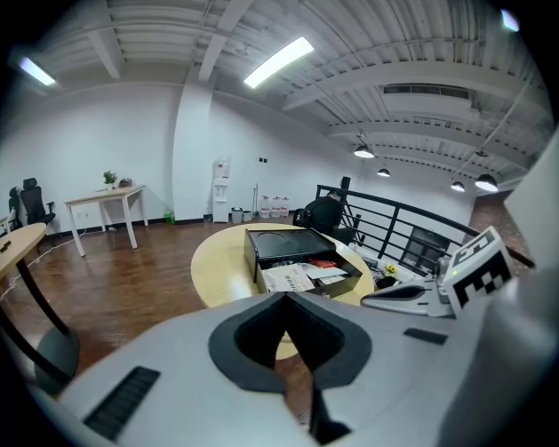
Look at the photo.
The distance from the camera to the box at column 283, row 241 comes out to 1.2 feet.
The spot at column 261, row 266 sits 1.0 feet from the camera.
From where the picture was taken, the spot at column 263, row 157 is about 9.5 feet away.
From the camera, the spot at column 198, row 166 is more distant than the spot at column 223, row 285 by 6.0 feet.
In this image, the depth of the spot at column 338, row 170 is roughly 14.4 feet.
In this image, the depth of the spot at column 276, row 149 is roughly 9.9 feet.
